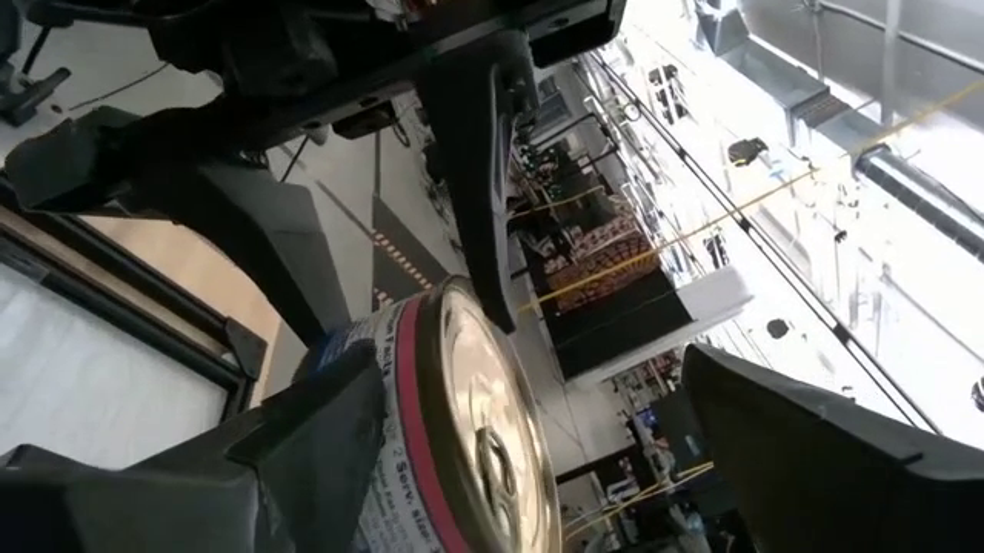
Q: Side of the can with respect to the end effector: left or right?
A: Left.
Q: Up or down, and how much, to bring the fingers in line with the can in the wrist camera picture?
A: 1.7 cm down.
